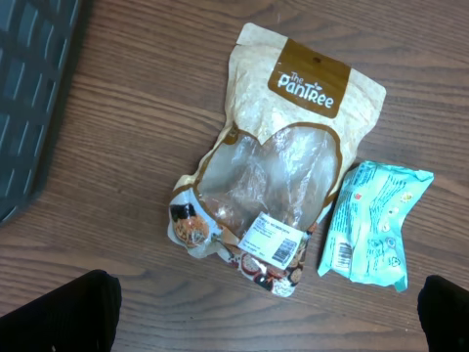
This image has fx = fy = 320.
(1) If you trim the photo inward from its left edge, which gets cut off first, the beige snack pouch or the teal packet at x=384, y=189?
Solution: The beige snack pouch.
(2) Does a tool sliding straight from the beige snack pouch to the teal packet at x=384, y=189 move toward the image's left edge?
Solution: No.
